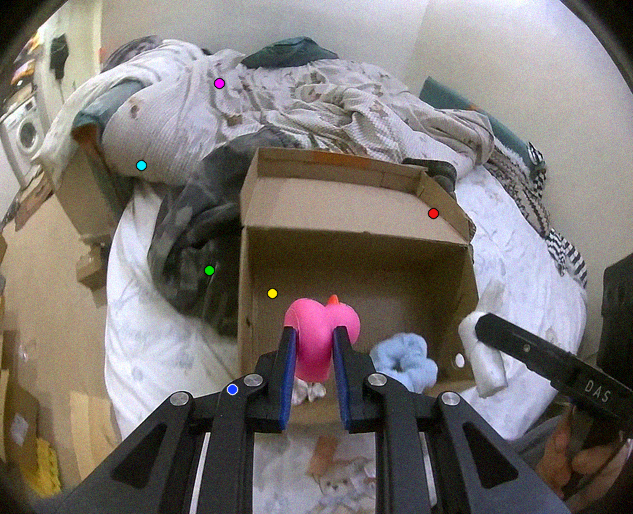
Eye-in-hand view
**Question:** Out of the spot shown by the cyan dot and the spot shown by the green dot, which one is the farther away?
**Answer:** spot shown by the cyan dot

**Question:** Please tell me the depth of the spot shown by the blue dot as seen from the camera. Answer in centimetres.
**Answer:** 7.2

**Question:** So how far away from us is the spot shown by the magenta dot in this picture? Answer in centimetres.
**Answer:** 49.2

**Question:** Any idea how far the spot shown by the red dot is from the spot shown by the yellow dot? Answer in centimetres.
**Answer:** 26.9

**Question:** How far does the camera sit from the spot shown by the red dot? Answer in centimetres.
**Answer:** 34.0

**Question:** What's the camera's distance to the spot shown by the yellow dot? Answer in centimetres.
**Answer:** 31.4

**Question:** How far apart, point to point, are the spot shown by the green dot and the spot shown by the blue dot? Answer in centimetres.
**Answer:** 23.6

